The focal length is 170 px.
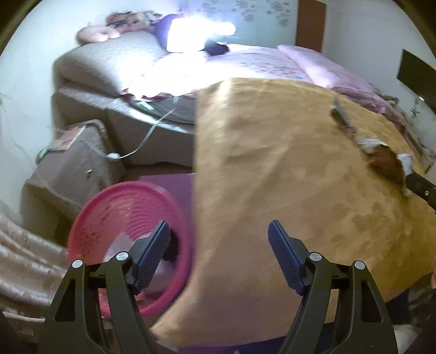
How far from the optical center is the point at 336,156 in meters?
0.199

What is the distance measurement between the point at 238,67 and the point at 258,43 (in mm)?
2701

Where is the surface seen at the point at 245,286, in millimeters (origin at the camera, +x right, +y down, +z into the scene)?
(22, 82, 112)

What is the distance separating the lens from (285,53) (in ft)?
4.404

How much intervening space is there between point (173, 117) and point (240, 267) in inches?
30.68

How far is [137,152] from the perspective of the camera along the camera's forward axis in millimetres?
889

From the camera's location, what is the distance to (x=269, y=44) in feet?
8.069

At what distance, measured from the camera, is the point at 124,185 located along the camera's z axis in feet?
0.794

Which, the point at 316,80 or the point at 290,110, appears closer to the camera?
the point at 290,110

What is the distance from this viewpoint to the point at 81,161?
1.921 feet

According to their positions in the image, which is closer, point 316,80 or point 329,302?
point 329,302

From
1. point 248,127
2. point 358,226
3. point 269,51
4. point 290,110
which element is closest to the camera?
point 358,226

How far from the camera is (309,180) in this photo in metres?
0.172

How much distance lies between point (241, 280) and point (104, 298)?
20.6cm

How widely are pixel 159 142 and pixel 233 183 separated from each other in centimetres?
75.6

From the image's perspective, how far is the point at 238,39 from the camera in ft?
8.199

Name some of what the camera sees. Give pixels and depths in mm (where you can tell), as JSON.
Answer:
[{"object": "gold-covered table", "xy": [286, 174], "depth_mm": 177}, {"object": "pink mesh basket", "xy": [114, 207]}, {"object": "grey nightstand", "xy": [71, 163]}]

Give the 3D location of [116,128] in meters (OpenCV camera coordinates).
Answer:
(-0.548, -0.281, 0.752)
